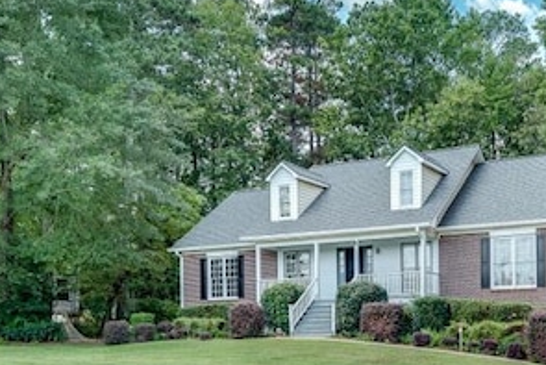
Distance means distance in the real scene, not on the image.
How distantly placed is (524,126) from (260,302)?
58.5ft

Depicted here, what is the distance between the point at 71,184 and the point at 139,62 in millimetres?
6875

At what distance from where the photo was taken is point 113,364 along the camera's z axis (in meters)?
13.2

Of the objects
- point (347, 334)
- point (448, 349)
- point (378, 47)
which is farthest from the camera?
point (378, 47)

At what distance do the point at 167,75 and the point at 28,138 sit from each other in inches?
562

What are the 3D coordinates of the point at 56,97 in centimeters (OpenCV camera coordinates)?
(-707, -278, 2390)

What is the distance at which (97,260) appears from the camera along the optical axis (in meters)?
22.2

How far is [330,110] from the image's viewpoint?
1527 inches

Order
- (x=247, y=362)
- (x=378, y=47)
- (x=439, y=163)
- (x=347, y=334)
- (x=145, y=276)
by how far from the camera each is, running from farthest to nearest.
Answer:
(x=378, y=47)
(x=145, y=276)
(x=439, y=163)
(x=347, y=334)
(x=247, y=362)

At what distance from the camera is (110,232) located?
23.0m

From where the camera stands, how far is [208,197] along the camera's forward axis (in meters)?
36.9

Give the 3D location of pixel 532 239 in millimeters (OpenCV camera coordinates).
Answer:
(7531, 1645, 18035)

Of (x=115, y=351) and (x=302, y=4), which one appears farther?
(x=302, y=4)

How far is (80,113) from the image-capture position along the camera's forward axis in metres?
22.3

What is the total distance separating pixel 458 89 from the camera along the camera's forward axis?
32.9 m

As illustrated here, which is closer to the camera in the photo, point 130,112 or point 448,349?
point 448,349

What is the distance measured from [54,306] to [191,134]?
577 inches

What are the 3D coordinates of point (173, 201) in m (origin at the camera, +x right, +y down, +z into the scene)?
(-3.25, 0.67, 23.02)

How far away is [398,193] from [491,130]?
49.6 feet

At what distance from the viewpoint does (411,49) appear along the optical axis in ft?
125

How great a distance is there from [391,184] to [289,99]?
19.8 metres

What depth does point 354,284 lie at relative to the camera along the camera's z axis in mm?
19729

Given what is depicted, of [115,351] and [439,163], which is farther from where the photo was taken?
[439,163]
